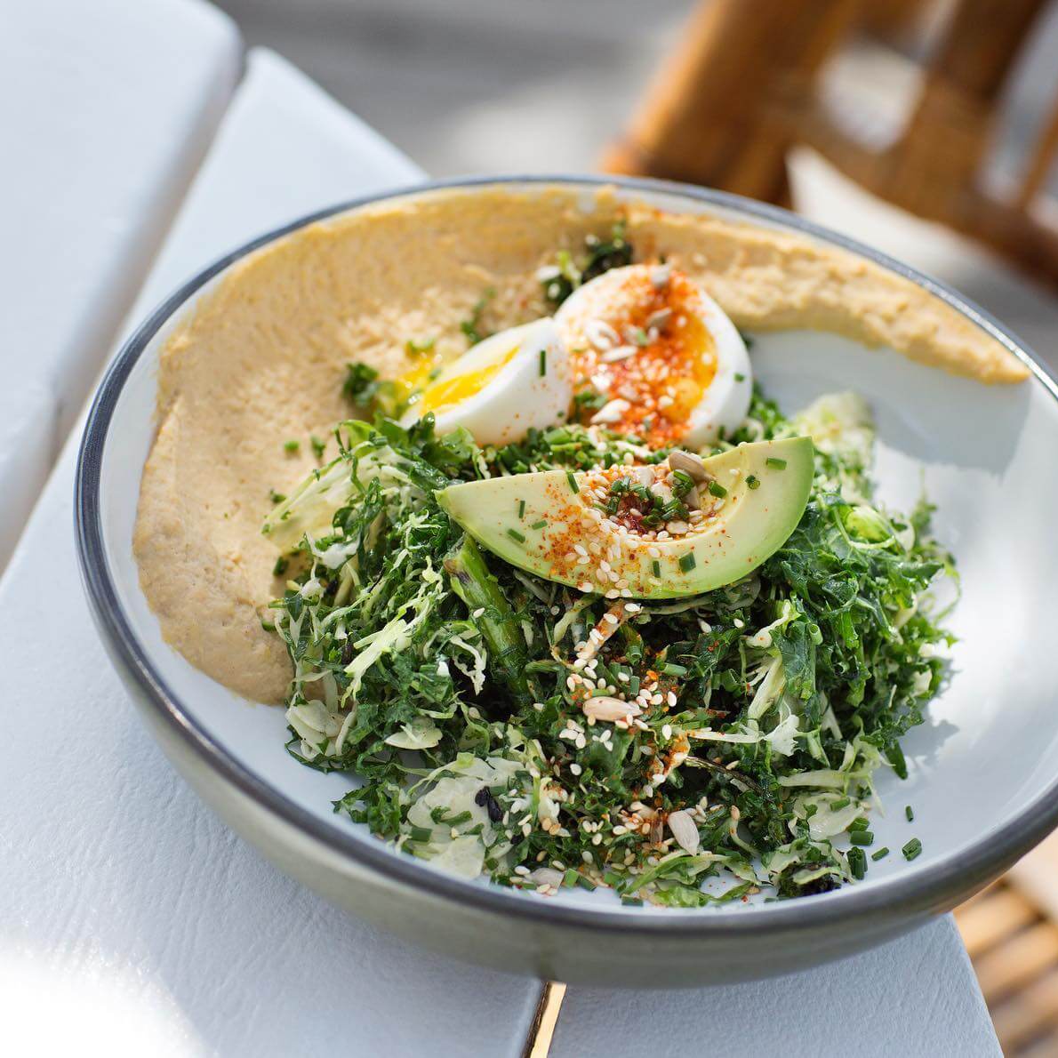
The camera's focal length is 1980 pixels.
Width-wise, the shredded greens comes in at 141 mm.
Width-wise, the halved boiled egg at [656, 355] comes in at 43 mm.
The distance from the camera to the shredded greens is 432 mm.
Measured from the camera, the farther of the halved boiled egg at [656, 355] and the green avocado wedge is the halved boiled egg.
